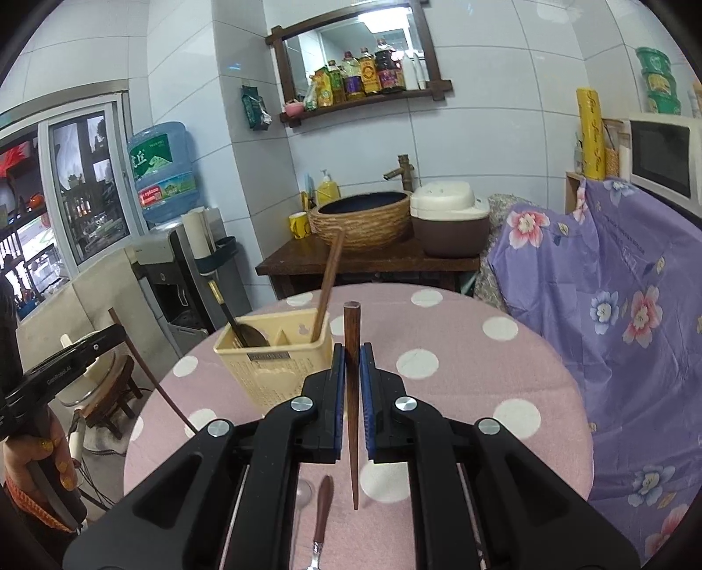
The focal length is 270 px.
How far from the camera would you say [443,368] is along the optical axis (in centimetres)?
40.7

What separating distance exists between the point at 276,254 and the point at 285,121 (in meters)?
0.649

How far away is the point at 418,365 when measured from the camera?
16.81 inches

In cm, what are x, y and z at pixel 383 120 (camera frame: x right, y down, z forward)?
(13.7, -70.6, 101.8)

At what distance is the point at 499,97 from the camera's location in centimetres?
80.1

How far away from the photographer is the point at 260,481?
0.043 meters

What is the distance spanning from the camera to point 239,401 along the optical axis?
0.414 metres

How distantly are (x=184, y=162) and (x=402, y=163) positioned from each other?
87.6cm

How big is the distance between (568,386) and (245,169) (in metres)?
1.151

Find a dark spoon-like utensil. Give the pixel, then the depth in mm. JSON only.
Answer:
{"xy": [253, 337], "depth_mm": 356}

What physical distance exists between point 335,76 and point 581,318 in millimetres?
1261

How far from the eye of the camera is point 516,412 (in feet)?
0.966

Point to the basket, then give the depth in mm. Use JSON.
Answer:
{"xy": [271, 372], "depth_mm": 306}

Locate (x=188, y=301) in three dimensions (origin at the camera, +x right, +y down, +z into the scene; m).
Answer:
(-0.651, 0.076, 0.930)

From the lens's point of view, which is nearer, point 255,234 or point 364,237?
point 364,237

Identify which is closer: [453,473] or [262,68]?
[453,473]

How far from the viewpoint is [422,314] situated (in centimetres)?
54.7

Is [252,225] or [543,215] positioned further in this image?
[252,225]

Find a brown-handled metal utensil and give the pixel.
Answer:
(321,516)

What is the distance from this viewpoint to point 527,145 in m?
0.863
